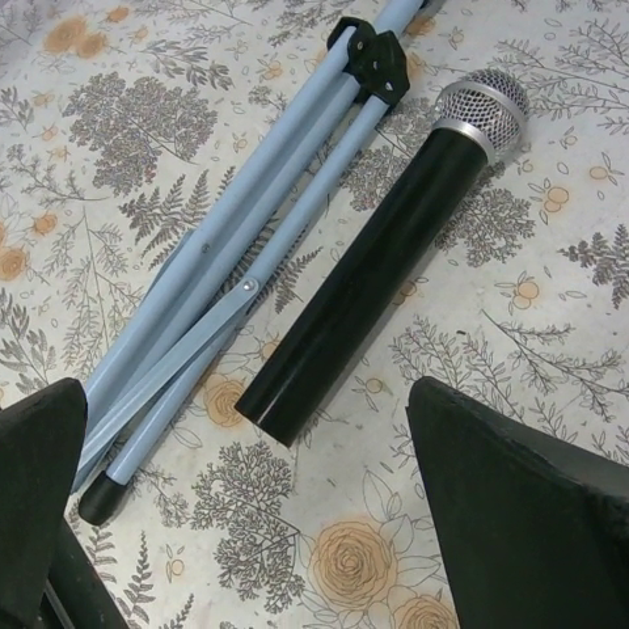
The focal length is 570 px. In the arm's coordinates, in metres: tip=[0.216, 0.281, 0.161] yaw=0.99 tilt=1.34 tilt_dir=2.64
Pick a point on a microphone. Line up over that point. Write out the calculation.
Microphone: at (481, 110)
Going straight down, the gripper lands at: (352, 487)
Gap right in the picture: about 0.091 m
Gap up in the picture: about 0.175 m
Picture right, in the arm's axes = (cos(yaw), sin(yaw)) = (cos(0.99), sin(0.99)) = (0.549, 0.836)
Picture up, in the arm's axes = (-sin(yaw), cos(yaw)) = (-0.836, 0.549)
Move = gap right * picture right + gap up * picture up = 0.091 * (0.549, 0.836) + 0.175 * (-0.836, 0.549) = (-0.096, 0.172) m
Target = tip + move = (0.216, 0.281) + (-0.096, 0.172) = (0.120, 0.453) m
Distance to move = sqrt((-0.096)^2 + 0.172^2) = 0.197 m
Lined up already (within 0.02 m)? 0.197 >= 0.02, so no
